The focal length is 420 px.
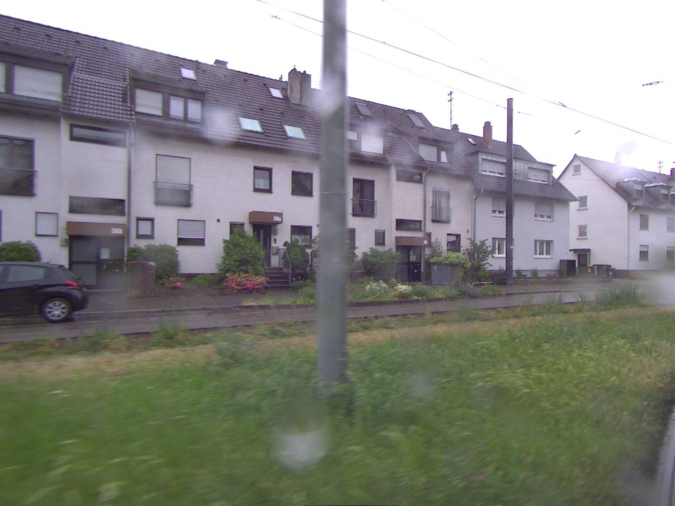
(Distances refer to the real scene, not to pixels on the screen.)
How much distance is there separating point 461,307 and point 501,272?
15.2m

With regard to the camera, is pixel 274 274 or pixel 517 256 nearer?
pixel 274 274

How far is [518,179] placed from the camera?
30.2 meters

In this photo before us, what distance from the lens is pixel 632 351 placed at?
224 inches

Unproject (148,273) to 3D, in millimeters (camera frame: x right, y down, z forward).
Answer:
(-7126, 756, 16075)

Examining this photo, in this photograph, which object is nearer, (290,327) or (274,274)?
(290,327)

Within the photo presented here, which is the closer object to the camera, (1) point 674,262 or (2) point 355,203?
(2) point 355,203

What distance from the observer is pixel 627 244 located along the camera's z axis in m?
36.4

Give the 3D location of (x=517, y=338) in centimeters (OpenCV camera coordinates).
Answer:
(288, 132, 653)

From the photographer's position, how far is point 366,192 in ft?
79.3

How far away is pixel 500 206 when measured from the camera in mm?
29298

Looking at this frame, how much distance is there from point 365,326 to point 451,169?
19.6 meters

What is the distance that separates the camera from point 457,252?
23.4 metres

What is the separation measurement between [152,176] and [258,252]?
5.66m

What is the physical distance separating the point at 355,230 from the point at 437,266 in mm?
5208

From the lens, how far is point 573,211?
40.4m

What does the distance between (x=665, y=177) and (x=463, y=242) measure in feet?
118

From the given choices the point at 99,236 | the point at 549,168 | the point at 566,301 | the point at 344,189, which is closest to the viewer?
the point at 344,189

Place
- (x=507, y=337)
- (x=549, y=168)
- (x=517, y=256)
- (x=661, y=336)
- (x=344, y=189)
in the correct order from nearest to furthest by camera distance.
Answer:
(x=344, y=189), (x=507, y=337), (x=661, y=336), (x=517, y=256), (x=549, y=168)

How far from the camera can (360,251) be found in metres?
23.7

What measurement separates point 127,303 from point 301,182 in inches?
510

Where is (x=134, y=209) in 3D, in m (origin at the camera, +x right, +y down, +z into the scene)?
(-8.80, -1.80, 18.49)

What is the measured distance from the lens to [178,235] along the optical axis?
19.4 meters
